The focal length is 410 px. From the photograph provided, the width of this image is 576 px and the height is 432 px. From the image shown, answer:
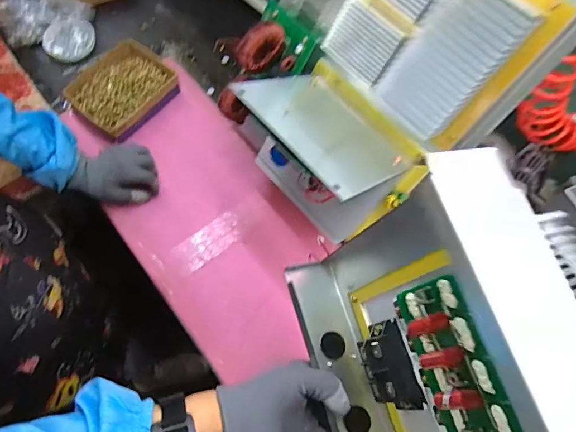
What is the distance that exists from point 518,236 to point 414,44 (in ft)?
0.993

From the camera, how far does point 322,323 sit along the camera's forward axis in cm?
42.4

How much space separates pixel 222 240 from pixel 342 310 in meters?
0.295

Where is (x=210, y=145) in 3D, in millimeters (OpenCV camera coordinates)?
(-142, -126, 751)

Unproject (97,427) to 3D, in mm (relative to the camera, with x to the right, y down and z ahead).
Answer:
(-147, 164, 301)

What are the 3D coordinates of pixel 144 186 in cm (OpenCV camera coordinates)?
(-24.1, -5.0, 67.9)

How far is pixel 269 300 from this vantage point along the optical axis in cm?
63.1

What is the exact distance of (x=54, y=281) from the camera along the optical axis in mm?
595

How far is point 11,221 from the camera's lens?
52.2cm

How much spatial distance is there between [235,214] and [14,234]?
1.068 ft

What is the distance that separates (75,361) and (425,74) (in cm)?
71.7

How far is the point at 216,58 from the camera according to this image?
836 millimetres

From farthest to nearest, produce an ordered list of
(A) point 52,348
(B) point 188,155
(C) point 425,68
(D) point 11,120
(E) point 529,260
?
(B) point 188,155 > (A) point 52,348 > (D) point 11,120 > (C) point 425,68 > (E) point 529,260

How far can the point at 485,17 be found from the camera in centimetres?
43.1

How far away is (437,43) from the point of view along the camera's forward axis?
46.7cm

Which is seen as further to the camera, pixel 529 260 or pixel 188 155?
pixel 188 155

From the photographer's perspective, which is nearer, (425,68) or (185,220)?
(425,68)

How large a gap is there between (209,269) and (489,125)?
17.26 inches

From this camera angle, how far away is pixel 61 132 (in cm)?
60.8

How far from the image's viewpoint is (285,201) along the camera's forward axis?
27.70 inches

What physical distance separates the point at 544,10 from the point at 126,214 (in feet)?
1.984

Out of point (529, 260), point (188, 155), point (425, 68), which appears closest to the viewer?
point (529, 260)

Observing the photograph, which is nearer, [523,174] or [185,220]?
[185,220]
